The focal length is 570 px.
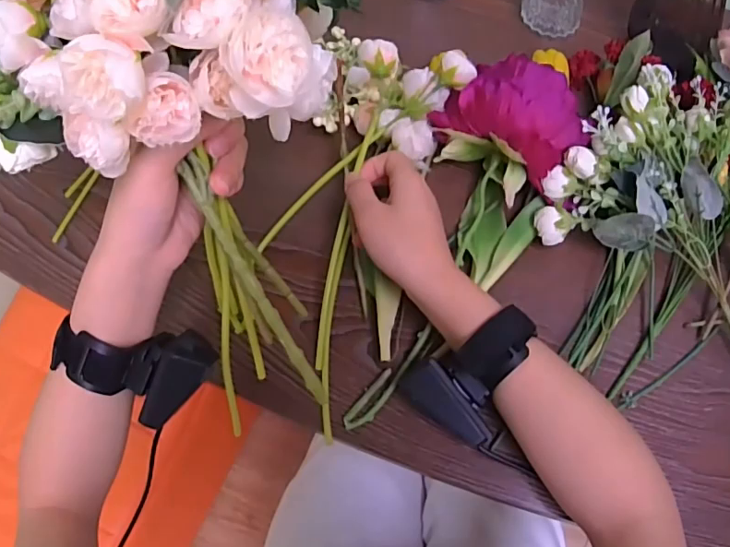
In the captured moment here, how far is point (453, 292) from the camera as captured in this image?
364mm

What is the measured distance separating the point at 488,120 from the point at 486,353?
184 millimetres

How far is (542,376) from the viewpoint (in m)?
0.341

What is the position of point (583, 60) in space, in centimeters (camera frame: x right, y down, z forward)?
(21.5, -19.3, 48.4)

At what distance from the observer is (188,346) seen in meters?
0.323

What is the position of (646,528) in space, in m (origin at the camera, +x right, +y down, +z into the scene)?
(0.173, 0.153, 0.284)

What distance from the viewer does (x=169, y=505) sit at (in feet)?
2.853

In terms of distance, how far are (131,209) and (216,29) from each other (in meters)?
0.114

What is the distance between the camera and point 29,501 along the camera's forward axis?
306mm

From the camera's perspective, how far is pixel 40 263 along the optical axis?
48.7 centimetres

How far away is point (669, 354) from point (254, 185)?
0.379 m

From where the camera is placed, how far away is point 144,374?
0.323 metres

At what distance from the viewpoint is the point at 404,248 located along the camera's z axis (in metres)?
0.373

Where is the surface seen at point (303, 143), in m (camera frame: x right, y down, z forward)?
(-0.053, -0.114, 0.488)

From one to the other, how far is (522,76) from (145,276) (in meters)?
0.309

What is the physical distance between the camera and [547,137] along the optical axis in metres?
0.410

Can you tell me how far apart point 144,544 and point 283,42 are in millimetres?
914
